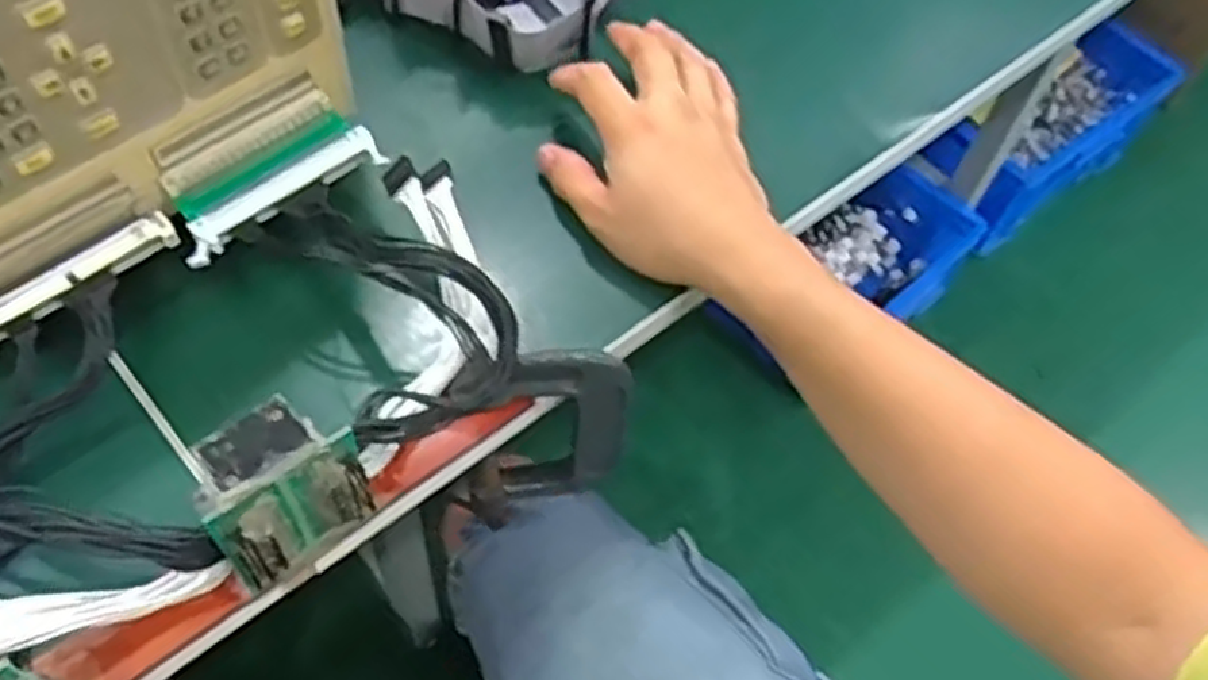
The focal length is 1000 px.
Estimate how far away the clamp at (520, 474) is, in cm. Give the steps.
Endpoints: (585, 353), (498, 524)
Actual size ≈ 10.0 cm
Size in pixels = √((585 − 498)² + (524 − 353)²) = 192 px
Distance = focal length × actual size ÷ size in pixels = 1000 × 10.0 ÷ 192 = 52.1 cm
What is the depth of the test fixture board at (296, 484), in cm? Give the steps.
Endpoints: (206, 533), (353, 433)
Actual size ≈ 7.2 cm
Size in pixels = √((353 − 206)² + (533 − 433)²) = 178 px
Distance = focal length × actual size ÷ size in pixels = 1000 × 7.2 ÷ 178 = 40.4 cm
